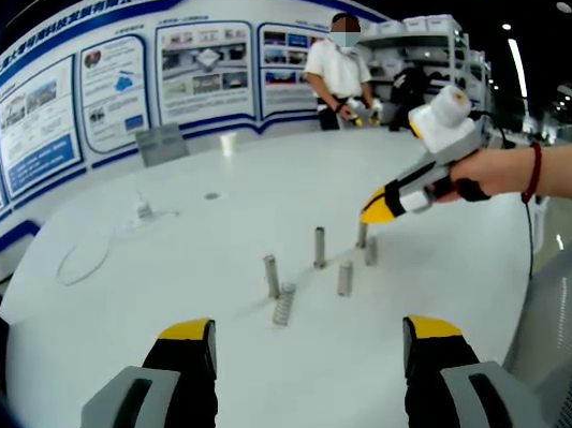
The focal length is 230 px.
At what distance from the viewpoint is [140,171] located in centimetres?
87.9

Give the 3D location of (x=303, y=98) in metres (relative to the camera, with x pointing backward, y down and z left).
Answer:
(-2.402, -1.348, -0.178)

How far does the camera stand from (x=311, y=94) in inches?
96.05

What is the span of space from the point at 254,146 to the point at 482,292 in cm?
102.6

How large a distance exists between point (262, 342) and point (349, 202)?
0.337m

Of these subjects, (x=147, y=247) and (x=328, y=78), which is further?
(x=328, y=78)

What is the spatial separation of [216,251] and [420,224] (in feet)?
1.153

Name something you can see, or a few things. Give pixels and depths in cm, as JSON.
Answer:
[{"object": "table", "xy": [278, 176], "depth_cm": 62.4}]

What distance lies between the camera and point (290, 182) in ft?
1.882

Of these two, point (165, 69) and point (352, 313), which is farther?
point (165, 69)

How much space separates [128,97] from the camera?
1472 mm

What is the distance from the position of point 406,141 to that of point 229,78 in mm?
1742

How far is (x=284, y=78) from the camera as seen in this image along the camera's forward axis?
2181mm

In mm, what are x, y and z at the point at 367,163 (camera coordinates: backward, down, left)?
(-699, -166, -265)

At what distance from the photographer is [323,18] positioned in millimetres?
1990

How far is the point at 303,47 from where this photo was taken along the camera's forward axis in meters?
2.088

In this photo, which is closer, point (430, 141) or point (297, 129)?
point (430, 141)

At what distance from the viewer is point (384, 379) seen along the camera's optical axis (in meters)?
0.147
